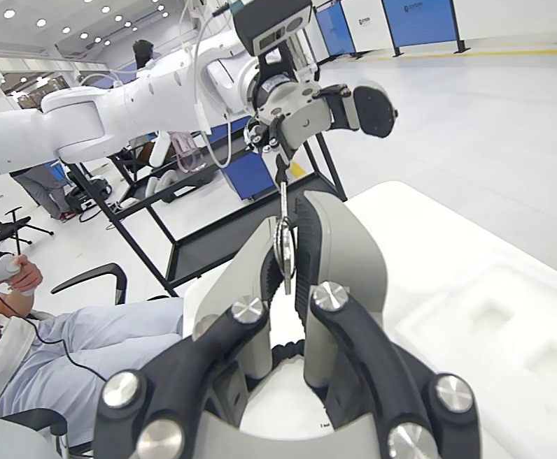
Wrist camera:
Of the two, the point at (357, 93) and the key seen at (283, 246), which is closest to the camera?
The key seen at (283, 246).
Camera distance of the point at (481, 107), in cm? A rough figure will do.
234 centimeters.
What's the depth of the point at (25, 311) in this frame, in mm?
919 millimeters.
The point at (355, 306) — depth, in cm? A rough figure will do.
9 centimeters.
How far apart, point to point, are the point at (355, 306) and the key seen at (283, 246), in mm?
35 millimeters.
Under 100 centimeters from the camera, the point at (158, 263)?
Nope.
